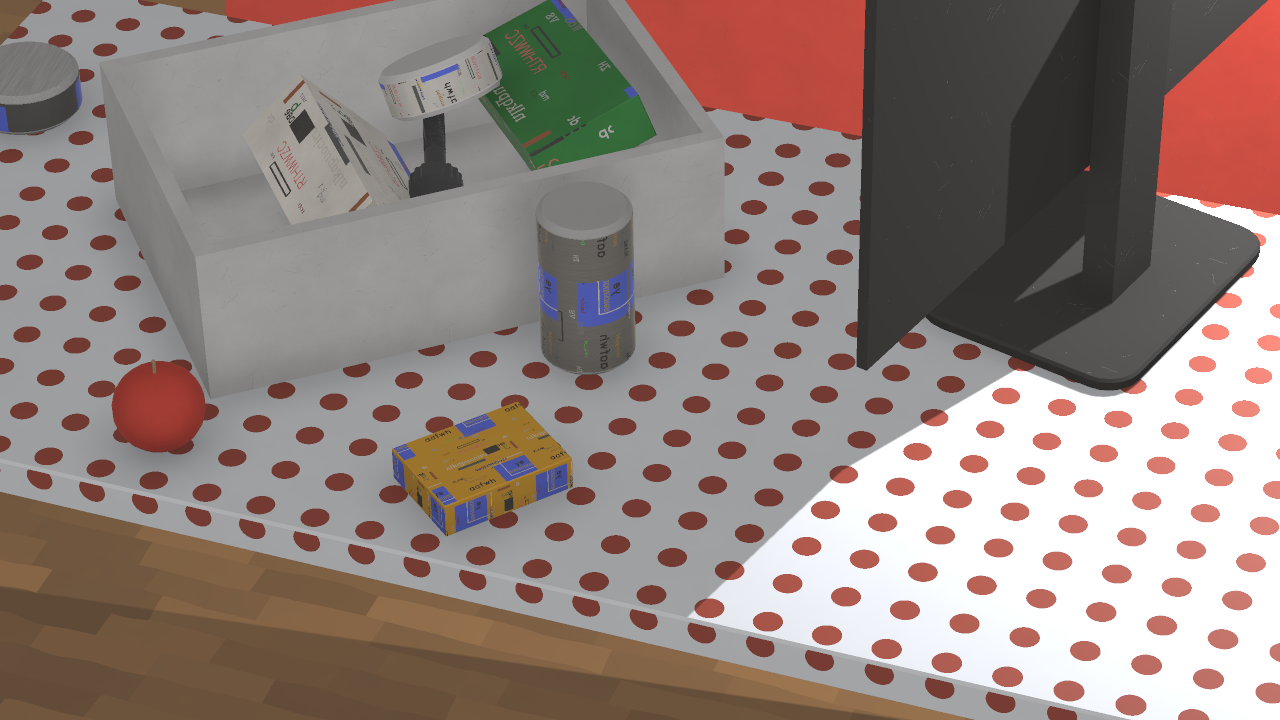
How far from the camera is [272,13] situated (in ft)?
10.848

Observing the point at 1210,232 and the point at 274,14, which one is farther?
the point at 274,14

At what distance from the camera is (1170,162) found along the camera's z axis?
306.1cm

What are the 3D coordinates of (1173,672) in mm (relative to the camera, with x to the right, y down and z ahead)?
(332, 194, 2297)

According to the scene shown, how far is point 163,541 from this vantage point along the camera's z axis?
3.526m

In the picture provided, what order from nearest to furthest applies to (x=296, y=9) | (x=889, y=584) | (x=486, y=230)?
(x=889, y=584) < (x=486, y=230) < (x=296, y=9)

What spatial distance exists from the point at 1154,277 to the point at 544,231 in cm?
44.7

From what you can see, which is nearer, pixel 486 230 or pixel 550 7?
pixel 486 230

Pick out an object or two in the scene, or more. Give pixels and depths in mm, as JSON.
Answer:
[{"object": "can", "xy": [440, 77], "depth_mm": 2603}]

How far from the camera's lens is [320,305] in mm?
2523

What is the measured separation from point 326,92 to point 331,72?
0.017m

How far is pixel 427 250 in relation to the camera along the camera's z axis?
2529 millimetres

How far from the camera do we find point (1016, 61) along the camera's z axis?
2.383 m

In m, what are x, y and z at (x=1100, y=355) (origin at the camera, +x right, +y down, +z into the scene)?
(0.317, -0.003, 2.542)

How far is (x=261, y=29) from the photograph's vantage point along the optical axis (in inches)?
105.85

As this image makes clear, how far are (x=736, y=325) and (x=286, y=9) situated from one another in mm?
853

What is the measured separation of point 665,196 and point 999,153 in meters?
0.274

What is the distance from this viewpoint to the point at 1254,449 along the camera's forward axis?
2473 millimetres
